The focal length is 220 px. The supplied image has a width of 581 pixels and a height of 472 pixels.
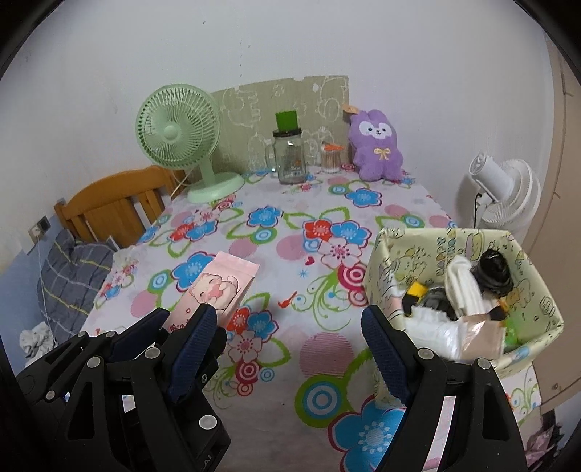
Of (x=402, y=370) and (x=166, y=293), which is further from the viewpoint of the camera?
(x=166, y=293)

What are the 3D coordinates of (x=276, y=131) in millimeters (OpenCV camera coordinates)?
(-31, -286, 493)

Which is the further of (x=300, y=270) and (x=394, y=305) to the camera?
(x=300, y=270)

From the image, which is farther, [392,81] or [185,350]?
[392,81]

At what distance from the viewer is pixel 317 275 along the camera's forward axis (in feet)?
1.019

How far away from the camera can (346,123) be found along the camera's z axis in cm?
57.1

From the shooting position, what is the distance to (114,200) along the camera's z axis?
2.353 ft

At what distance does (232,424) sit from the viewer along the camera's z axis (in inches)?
6.51

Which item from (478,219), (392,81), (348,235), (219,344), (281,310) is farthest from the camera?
(478,219)

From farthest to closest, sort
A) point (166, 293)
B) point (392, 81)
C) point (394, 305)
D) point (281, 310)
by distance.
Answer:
point (392, 81) → point (166, 293) → point (281, 310) → point (394, 305)

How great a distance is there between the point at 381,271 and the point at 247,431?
198 mm

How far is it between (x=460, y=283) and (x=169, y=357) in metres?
0.198

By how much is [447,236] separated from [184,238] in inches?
17.91

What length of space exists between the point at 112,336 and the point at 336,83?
2.290ft

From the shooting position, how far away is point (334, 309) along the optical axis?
263 millimetres

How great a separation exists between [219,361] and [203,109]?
1.518 ft

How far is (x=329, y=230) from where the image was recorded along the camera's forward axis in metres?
0.387

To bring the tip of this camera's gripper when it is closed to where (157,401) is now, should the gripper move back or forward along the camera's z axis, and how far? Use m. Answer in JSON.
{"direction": "back", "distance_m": 0.082}

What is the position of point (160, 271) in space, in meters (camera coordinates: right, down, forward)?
(-0.233, 0.040, 0.360)

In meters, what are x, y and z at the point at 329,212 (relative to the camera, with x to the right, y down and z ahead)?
(0.080, -0.071, 0.432)

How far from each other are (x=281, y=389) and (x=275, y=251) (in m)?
0.218

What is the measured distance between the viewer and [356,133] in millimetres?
516

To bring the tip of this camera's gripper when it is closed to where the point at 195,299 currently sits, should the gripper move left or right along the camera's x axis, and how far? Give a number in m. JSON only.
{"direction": "left", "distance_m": 0.064}

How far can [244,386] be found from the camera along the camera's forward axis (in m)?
0.199

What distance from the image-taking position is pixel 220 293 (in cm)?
14.1

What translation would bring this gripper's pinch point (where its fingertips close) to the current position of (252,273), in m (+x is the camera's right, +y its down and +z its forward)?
(-0.026, -0.020, 0.021)

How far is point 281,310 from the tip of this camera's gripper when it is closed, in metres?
0.149
